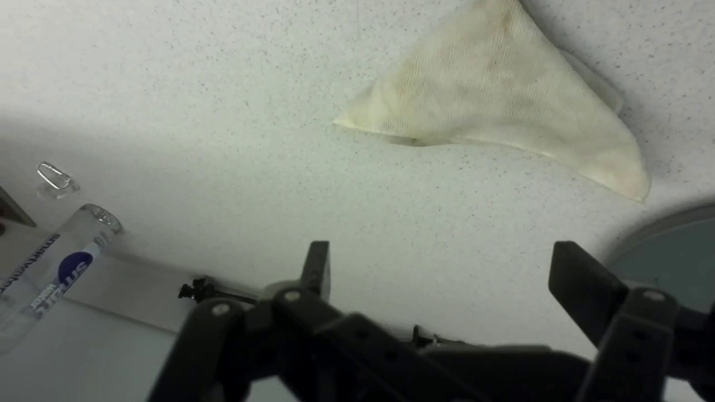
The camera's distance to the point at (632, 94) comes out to 29.7 cm.
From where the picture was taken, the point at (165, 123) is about 49.0 cm away.
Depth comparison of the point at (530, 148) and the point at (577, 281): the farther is the point at (530, 148).
